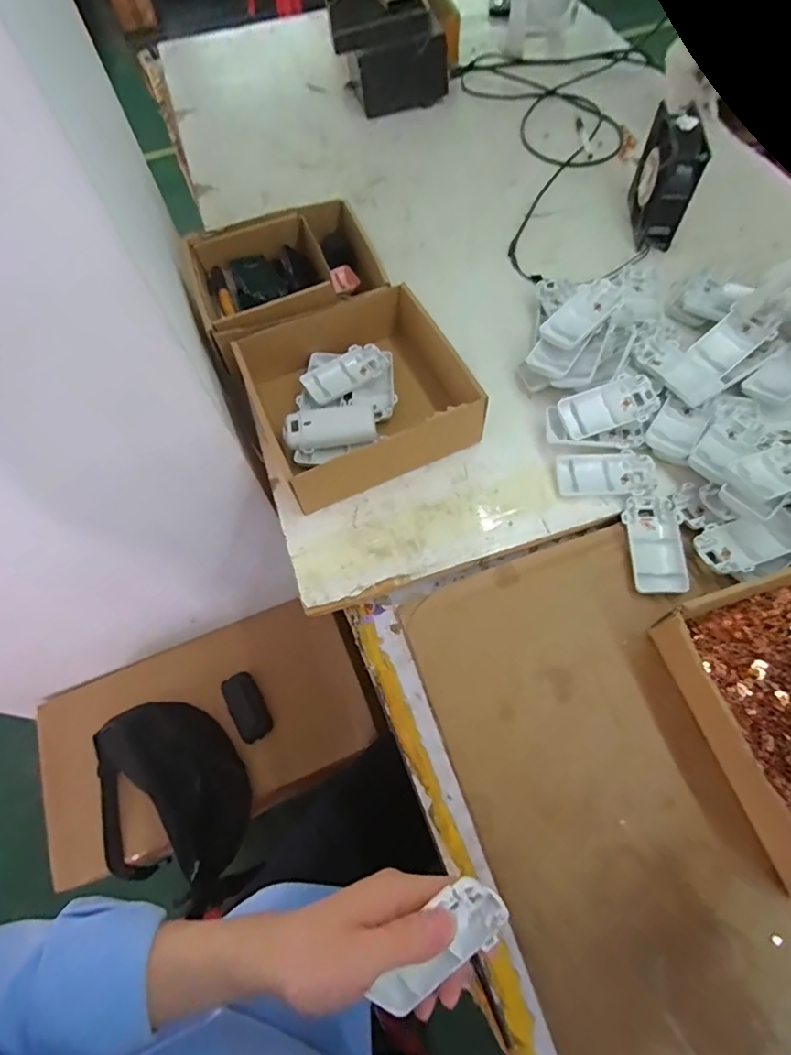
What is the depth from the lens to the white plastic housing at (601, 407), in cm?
53.0
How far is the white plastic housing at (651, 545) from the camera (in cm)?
48.7
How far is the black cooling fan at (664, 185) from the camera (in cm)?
65.2
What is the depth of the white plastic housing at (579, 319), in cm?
55.3
